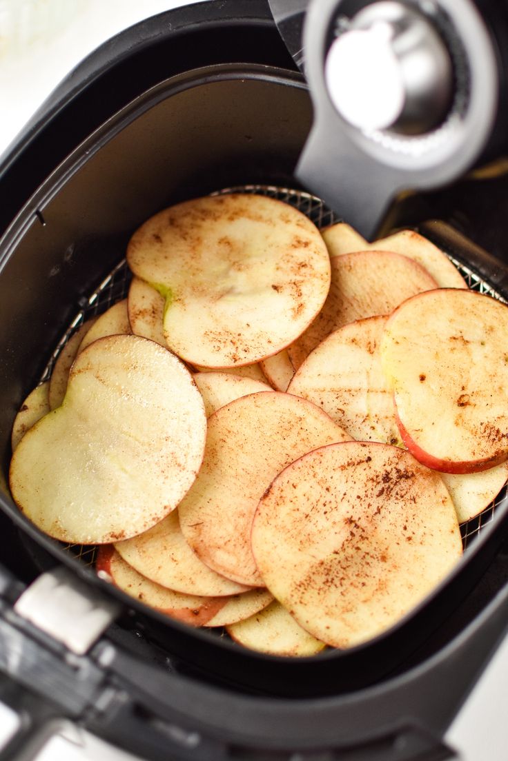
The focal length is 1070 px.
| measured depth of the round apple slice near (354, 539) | 35.4 centimeters |
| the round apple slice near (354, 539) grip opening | 6.7 centimeters |
